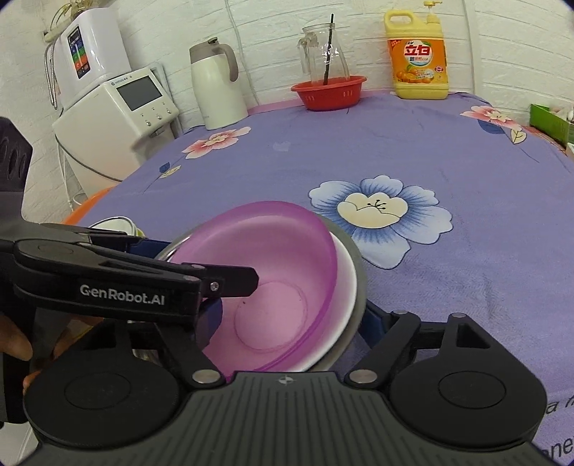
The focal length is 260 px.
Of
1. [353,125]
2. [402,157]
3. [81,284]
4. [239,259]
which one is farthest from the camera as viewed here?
[353,125]

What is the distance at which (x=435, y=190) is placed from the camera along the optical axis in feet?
0.767

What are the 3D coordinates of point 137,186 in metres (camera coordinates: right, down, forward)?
(-0.291, -0.090, 0.459)

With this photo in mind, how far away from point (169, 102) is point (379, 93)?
0.653 metres

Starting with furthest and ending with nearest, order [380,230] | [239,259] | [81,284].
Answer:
[380,230] → [239,259] → [81,284]

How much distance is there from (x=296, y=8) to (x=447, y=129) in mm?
538

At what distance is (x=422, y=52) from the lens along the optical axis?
1.490ft

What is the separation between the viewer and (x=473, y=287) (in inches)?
5.54

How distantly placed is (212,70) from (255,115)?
177mm

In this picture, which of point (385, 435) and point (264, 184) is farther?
point (264, 184)

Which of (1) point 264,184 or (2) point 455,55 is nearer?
(1) point 264,184

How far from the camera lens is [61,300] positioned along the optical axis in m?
0.063

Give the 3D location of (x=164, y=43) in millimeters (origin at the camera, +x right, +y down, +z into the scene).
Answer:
(-401, -623, 647)

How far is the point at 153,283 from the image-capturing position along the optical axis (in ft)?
0.257

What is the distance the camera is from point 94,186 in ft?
2.633

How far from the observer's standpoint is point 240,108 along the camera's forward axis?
679 millimetres

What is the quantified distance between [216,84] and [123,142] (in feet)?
1.068

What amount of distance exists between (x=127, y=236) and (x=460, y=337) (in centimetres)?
20.9

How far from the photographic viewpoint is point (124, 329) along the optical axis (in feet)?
0.240

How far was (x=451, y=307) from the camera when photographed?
137 mm

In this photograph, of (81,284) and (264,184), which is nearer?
(81,284)

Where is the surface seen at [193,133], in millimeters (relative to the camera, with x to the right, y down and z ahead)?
(-274, -293, 717)

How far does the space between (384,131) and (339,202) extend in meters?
0.212
